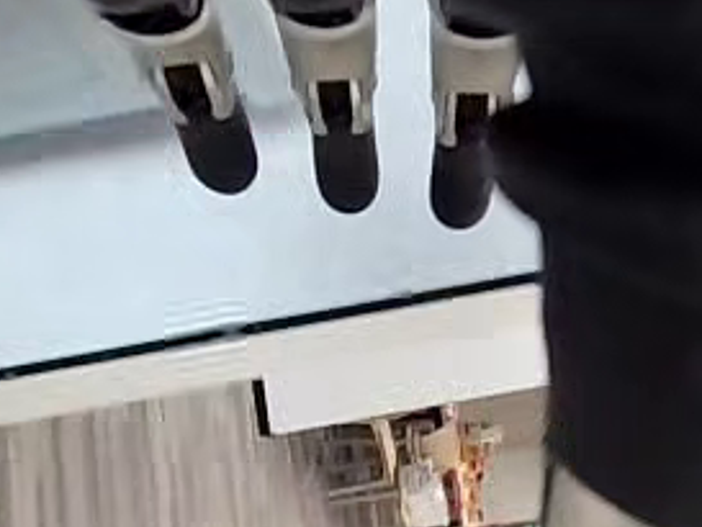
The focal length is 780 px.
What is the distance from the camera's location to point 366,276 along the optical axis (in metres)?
0.392

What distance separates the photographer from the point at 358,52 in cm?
15.4

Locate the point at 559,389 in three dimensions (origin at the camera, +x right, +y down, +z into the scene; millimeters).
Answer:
(17, 11, 63)

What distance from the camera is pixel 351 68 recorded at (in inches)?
6.19

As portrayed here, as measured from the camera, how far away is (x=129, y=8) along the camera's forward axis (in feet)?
0.360

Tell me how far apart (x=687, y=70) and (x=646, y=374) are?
2.2 centimetres

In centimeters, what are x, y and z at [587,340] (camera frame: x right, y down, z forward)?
(1.8, 0.6, 5.9)

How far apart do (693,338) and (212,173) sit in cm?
14.3

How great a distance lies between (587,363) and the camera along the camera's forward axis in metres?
0.059

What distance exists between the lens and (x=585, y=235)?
0.178 ft

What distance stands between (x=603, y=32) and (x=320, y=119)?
128mm

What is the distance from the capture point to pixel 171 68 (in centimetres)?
13.1

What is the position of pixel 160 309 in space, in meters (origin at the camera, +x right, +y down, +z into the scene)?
(-0.096, 0.025, 0.401)

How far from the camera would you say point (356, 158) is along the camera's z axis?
0.190 meters

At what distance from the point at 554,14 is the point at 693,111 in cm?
1.1

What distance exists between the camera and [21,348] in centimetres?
40.6
